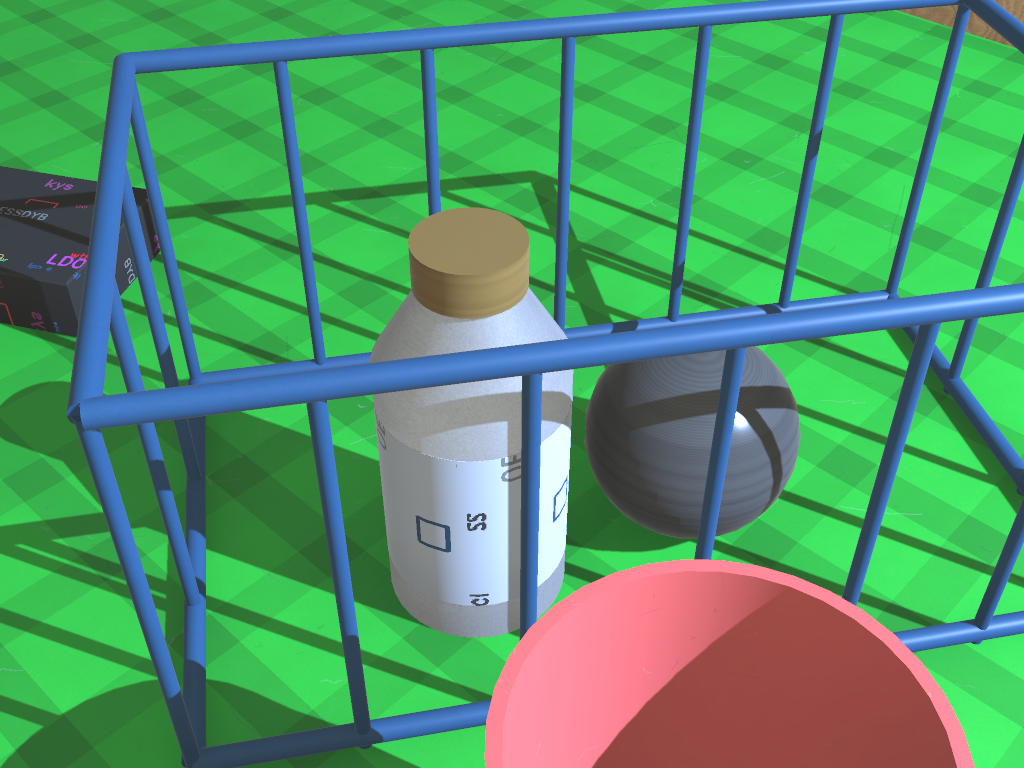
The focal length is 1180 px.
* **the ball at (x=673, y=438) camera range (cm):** 33.8
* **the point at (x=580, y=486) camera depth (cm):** 39.9
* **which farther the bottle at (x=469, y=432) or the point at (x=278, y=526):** point at (x=278, y=526)
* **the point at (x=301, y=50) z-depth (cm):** 35.7
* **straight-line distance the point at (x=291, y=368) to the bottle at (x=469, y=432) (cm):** 15.6
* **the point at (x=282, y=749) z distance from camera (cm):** 31.5
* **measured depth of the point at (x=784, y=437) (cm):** 34.7
